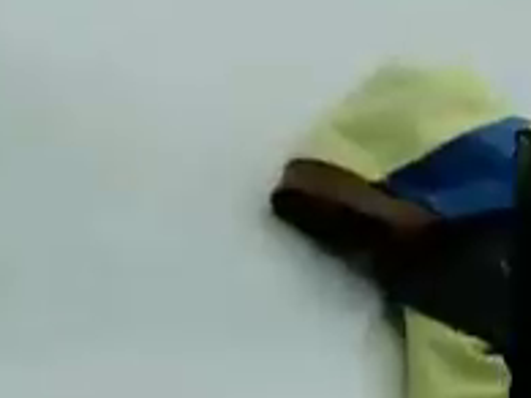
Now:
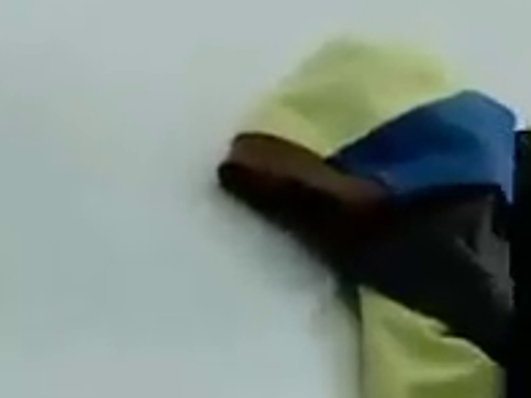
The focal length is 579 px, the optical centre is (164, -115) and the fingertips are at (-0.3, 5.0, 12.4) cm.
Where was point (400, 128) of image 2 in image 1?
[448, 153]
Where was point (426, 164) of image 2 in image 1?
[473, 190]
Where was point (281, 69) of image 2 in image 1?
[333, 95]
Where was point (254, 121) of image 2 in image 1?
[306, 147]
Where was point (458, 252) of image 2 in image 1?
[501, 273]
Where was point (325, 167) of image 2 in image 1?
[374, 192]
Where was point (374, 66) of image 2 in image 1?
[423, 91]
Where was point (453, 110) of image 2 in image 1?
[498, 134]
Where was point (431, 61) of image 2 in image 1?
[477, 85]
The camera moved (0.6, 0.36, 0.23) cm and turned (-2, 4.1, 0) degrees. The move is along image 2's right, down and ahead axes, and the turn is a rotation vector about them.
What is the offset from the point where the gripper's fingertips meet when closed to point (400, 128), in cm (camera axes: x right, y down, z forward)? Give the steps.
Same point in image 1: (448, 153)
Lens distortion: too large to triangulate
Depth ≈ 23.5 cm
Right of the camera ≈ 10.9 cm
Down from the camera ≈ 11.2 cm
Offset = (right, down, depth) − fingertips = (10.9, 11.2, 23.5) − (-0.3, 5.0, 12.4) = (11.2, 6.2, 11.1) cm
Would the fingertips close on that exact spot? no
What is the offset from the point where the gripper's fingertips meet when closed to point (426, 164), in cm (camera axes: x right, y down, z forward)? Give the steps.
Same point in image 1: (473, 190)
Lens distortion: too large to triangulate
Depth ≈ 21.5 cm
Right of the camera ≈ 11.5 cm
Down from the camera ≈ 12.3 cm
Offset = (right, down, depth) − fingertips = (11.5, 12.3, 21.5) − (-0.3, 5.0, 12.4) = (11.8, 7.3, 9.1) cm
Would the fingertips close on that exact spot? no
